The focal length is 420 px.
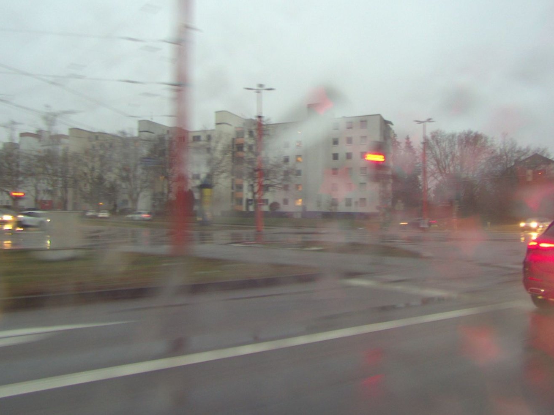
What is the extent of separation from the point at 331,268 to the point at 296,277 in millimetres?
1267

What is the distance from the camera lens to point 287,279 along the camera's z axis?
28.3ft

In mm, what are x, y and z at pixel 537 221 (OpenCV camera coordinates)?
(3450, 180, 5749)

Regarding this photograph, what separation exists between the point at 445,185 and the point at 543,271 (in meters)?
46.8

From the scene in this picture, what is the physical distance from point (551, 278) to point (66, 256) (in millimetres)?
11863

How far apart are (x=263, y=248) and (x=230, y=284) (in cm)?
908

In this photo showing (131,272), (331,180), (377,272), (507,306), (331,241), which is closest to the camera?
(507,306)

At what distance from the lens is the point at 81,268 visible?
896 cm

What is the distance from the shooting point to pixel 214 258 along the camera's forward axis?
1216 cm

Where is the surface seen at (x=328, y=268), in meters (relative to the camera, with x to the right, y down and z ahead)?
(1.17, 1.35, 9.65)

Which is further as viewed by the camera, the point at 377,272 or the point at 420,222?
the point at 420,222

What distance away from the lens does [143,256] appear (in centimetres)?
1274

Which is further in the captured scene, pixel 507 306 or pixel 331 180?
pixel 331 180

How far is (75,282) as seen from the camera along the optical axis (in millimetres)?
6835

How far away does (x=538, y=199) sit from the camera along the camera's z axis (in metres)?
5.69

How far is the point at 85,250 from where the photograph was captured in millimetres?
14848

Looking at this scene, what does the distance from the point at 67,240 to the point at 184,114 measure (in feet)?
17.0

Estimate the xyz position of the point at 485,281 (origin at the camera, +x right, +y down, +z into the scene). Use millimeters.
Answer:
(3014, 1032, 6234)

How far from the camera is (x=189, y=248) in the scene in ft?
42.6

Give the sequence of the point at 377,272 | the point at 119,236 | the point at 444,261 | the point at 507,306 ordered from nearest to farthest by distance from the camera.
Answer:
the point at 507,306 → the point at 377,272 → the point at 444,261 → the point at 119,236

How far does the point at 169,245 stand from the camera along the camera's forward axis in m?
12.8

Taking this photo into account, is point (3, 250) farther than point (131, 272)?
Yes

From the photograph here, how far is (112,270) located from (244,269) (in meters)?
2.75
